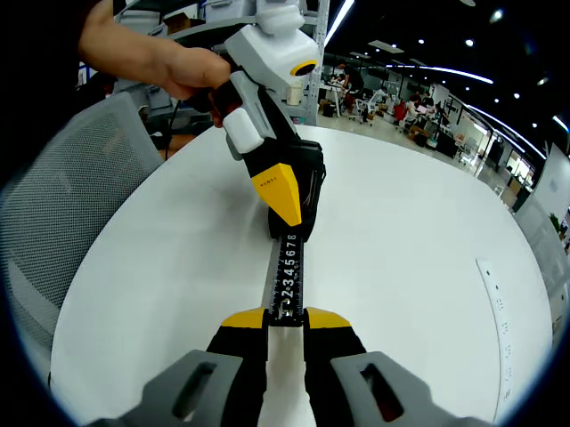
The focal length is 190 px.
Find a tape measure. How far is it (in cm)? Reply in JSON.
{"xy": [286, 307], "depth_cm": 12.0}
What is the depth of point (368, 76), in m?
3.788
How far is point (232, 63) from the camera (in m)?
0.111
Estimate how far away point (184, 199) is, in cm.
23.2
